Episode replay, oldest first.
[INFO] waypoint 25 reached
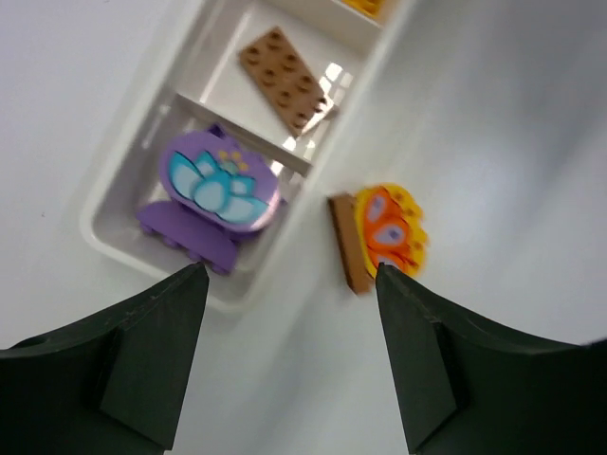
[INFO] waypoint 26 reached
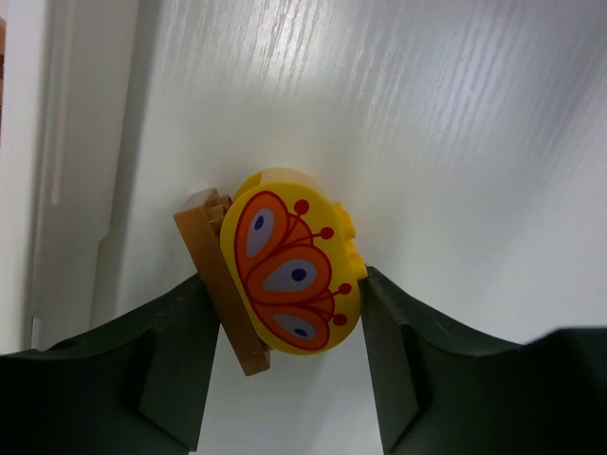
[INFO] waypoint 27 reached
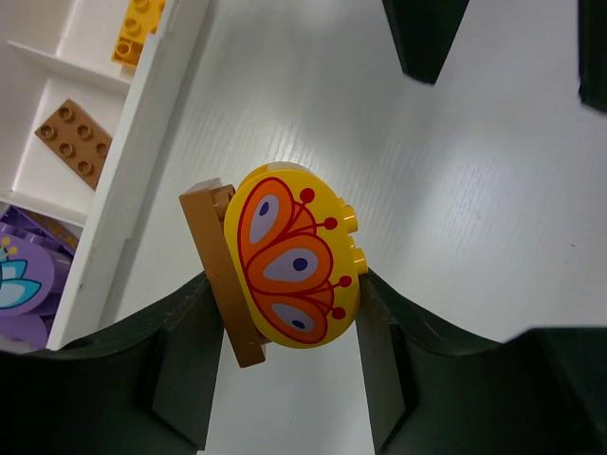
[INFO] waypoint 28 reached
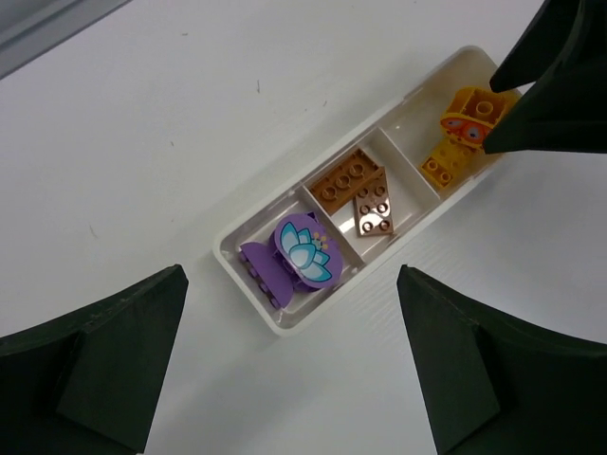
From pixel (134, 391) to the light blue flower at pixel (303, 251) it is 18.5 centimeters.
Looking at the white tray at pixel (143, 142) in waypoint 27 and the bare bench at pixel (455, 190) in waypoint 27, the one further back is the bare bench.
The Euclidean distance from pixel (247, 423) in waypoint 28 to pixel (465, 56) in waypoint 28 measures 37.3 centimeters.
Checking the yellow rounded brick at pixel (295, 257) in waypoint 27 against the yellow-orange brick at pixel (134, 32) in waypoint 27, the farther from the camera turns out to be the yellow-orange brick.
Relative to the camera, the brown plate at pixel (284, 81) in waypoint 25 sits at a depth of 23.1 centimeters.
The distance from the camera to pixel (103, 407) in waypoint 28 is 9.0 centimeters.
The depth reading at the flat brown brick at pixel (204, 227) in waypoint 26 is 11.4 centimeters.
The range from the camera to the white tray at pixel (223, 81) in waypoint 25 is 23.8 centimeters.
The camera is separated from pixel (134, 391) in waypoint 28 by 10.6 centimeters.
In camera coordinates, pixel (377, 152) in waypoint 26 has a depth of 14.1 centimeters.
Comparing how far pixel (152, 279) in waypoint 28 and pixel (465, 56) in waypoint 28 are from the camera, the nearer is pixel (152, 279) in waypoint 28.
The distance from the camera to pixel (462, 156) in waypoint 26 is 14.5 centimeters.
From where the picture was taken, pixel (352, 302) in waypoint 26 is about 12.0 centimeters away.
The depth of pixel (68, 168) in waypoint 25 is 23.8 centimeters.
